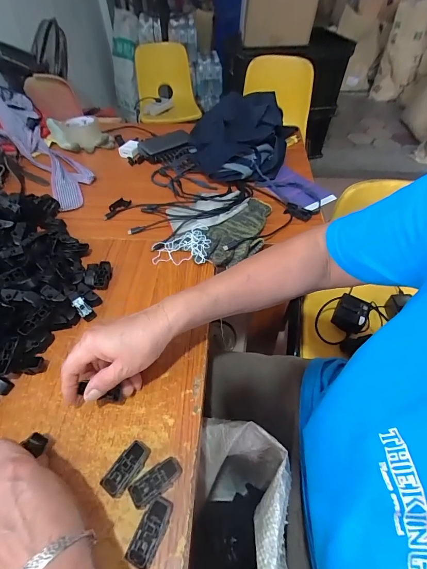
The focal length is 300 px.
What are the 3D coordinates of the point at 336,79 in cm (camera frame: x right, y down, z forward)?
(79.2, -132.0, 196.0)

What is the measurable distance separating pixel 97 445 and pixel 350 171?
219.1cm

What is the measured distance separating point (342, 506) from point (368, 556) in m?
0.04

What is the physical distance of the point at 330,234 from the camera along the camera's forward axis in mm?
364

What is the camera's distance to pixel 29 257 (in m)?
0.47

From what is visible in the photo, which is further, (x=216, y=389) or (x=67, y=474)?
(x=216, y=389)

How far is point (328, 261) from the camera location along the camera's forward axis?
374 millimetres

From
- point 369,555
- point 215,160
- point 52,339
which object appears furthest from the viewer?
point 215,160

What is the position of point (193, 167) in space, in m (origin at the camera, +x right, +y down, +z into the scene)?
(-0.045, -0.268, 0.695)

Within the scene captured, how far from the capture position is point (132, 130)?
838 millimetres

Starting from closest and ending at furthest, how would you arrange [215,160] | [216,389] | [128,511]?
[128,511], [216,389], [215,160]

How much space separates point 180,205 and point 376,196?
1.510 ft

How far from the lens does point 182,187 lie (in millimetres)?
660

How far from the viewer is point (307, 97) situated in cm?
168.7

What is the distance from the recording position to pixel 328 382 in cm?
44.6

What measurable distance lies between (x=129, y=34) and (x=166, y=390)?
2.80 meters

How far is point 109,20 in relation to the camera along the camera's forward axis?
2070 mm

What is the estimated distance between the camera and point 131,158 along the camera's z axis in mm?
732

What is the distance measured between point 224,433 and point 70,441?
7.27 inches

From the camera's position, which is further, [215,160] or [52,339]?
[215,160]

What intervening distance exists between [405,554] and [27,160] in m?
0.91

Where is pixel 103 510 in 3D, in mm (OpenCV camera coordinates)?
(-107, 221, 298)

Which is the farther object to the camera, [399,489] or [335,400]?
[335,400]
